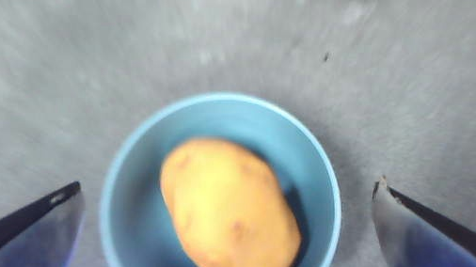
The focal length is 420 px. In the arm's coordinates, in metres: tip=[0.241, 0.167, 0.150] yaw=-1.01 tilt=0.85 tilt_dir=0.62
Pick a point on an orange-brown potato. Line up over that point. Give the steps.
Orange-brown potato: at (230, 216)
Spot straight below the gripper: (238, 244)
Error right in the picture ≈ -0.004 m
Error up in the picture ≈ 0.013 m
Picture right, in the arm's axes = (cos(yaw), sin(yaw)) = (cos(-1.01), sin(-1.01)) = (0.532, -0.847)
Picture up, in the arm's axes = (-sin(yaw), cos(yaw)) = (0.847, 0.532)
Move = error right × picture right + error up × picture up = -0.004 × (0.532, -0.847) + 0.013 × (0.847, 0.532) = (0.009, 0.010) m
Target = tip + move = (0.241, 0.167) + (0.009, 0.010) = (0.250, 0.177) m
Length of the move = √(0.009² + 0.010²) = 0.013 m
Lined up before the move (within 0.02 m)? 0.013 < 0.02, so yes
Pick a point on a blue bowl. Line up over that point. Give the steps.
Blue bowl: at (132, 212)
Spot straight below the gripper: (238, 244)
Error right in the picture ≈ -0.060 m
Error up in the picture ≈ 0.021 m
Picture right, in the arm's axes = (cos(yaw), sin(yaw)) = (cos(-1.01), sin(-1.01)) = (0.532, -0.847)
Picture up, in the arm's axes = (-sin(yaw), cos(yaw)) = (0.847, 0.532)
Move = error right × picture right + error up × picture up = -0.060 × (0.532, -0.847) + 0.021 × (0.847, 0.532) = (-0.014, 0.062) m
Target = tip + move = (0.241, 0.167) + (-0.014, 0.062) = (0.227, 0.229) m
Length of the move = √((-0.014)² + 0.062²) = 0.064 m
Lined up before the move (within 0.02 m)? 0.064 ≥ 0.02, so no
